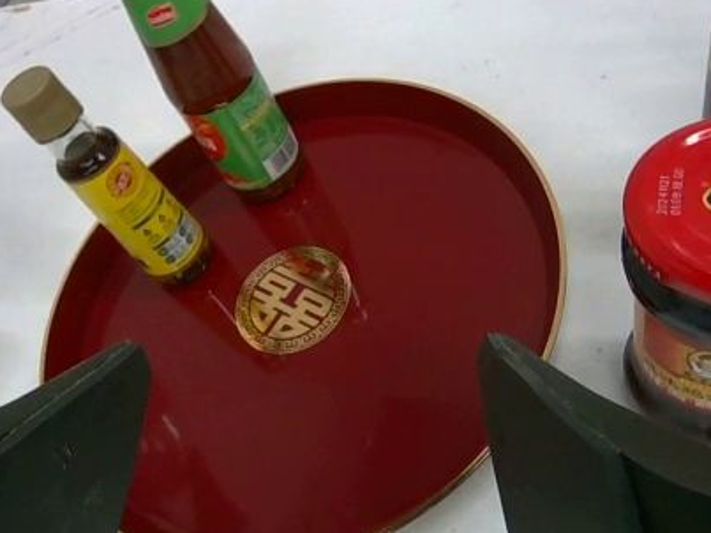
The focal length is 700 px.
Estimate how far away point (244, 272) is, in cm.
42.0
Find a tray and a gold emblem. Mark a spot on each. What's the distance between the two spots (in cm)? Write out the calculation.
Tray: pixel (456, 329), depth: about 35.1 cm
Gold emblem: pixel (291, 299), depth: about 39.6 cm
Difference across the image: about 8.7 cm
Depth difference = 39.6 - 35.1 = 4.5 cm
Straight-line distance = sqrt(difference across the image^2 + depth difference^2) = sqrt(8.7^2 + 4.5^2) = 9.8 cm
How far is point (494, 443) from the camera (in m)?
0.14
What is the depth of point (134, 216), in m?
0.38
